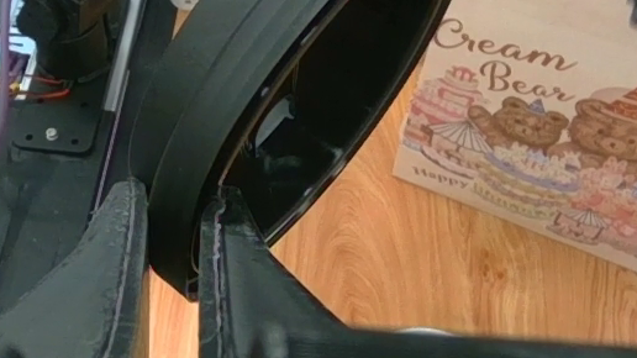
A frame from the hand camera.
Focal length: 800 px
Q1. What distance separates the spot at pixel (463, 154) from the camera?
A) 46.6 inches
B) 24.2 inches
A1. B

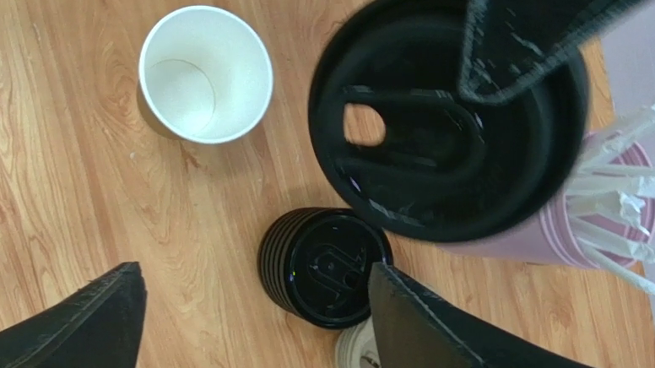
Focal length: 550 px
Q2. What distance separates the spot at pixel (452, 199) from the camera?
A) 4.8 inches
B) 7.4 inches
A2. B

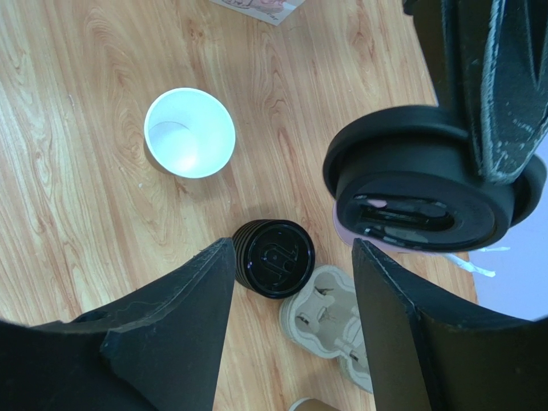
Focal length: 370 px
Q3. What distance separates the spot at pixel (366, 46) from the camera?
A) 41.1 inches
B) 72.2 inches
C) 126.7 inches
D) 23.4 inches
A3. D

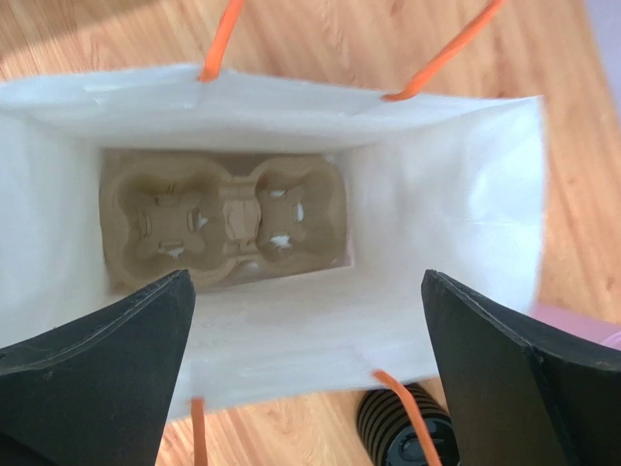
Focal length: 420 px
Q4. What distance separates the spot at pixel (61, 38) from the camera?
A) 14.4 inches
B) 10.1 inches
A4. A

